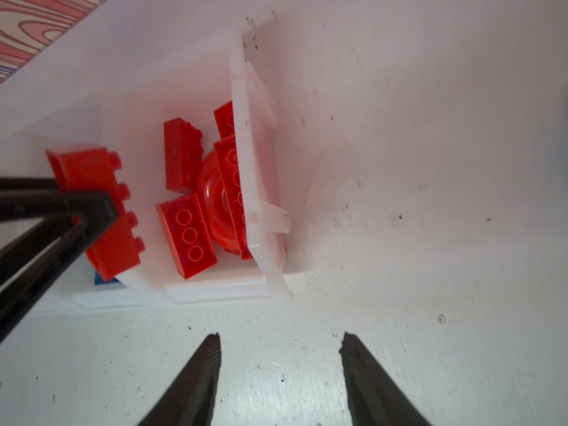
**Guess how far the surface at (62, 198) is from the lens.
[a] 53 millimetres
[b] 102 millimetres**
[b] 102 millimetres

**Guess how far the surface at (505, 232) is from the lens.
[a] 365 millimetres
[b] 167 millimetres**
[b] 167 millimetres

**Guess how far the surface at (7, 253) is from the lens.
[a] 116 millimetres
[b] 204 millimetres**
[a] 116 millimetres

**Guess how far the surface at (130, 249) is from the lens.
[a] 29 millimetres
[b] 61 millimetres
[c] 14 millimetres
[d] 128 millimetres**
[d] 128 millimetres

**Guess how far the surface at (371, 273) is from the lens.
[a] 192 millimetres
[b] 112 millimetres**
[a] 192 millimetres

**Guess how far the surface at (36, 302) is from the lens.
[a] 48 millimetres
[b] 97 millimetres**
[b] 97 millimetres

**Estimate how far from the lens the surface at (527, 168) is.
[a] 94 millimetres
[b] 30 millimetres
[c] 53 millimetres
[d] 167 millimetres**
[d] 167 millimetres

